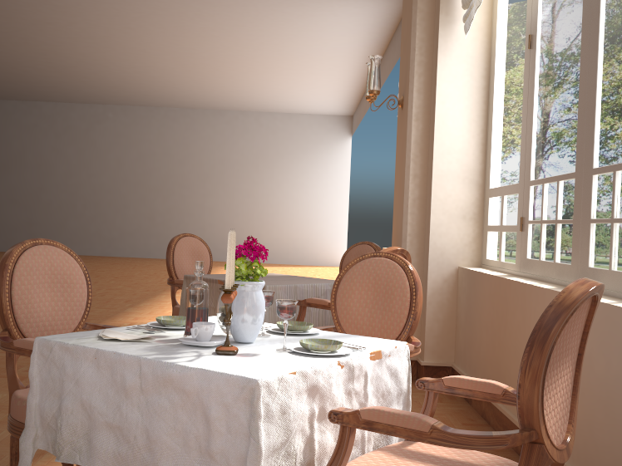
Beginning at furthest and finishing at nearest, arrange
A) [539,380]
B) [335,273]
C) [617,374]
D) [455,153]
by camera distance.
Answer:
[335,273], [455,153], [617,374], [539,380]

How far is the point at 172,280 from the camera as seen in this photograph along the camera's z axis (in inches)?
200

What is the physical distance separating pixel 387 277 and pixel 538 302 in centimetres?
81

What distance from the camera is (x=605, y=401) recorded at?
8.28 feet

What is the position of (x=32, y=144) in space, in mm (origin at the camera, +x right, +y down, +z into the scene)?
(-7354, -2344, 19312)

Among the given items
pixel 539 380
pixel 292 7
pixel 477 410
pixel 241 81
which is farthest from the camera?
pixel 241 81

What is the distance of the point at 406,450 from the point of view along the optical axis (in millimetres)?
1973

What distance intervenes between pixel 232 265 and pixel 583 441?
1.59m

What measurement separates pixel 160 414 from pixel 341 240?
17.8 meters

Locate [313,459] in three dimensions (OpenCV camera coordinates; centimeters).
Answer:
(0, 55, 179)

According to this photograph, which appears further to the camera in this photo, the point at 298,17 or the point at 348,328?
the point at 298,17

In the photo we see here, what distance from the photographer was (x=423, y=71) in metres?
5.06

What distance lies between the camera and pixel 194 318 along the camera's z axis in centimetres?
209

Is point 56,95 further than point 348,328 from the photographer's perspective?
Yes

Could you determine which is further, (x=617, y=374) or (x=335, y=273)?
(x=335, y=273)

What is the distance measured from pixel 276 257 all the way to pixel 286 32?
8.94 meters

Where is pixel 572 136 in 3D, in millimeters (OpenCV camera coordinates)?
(1191, -440, 3373)

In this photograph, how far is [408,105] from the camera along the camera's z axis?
5087mm

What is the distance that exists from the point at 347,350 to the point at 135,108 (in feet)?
60.2

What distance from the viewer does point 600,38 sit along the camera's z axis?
10.2ft

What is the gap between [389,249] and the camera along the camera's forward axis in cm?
395

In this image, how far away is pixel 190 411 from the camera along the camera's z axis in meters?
1.72

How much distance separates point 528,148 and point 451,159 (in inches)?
36.7
